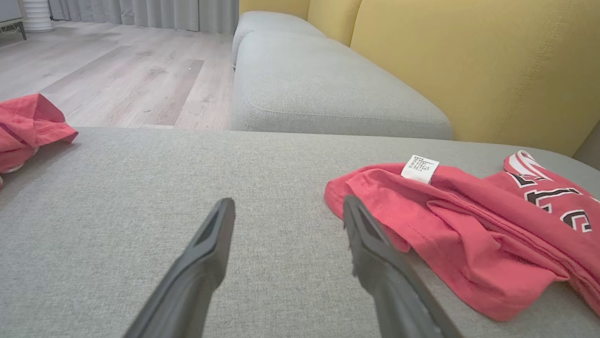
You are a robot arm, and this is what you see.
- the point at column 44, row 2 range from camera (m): 2.384
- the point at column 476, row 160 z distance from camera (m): 0.444
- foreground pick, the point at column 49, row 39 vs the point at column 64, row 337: point at column 64, row 337
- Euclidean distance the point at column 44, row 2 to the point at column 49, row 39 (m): 0.463
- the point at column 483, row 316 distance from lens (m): 0.208
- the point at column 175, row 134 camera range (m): 0.404
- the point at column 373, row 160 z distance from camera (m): 0.384
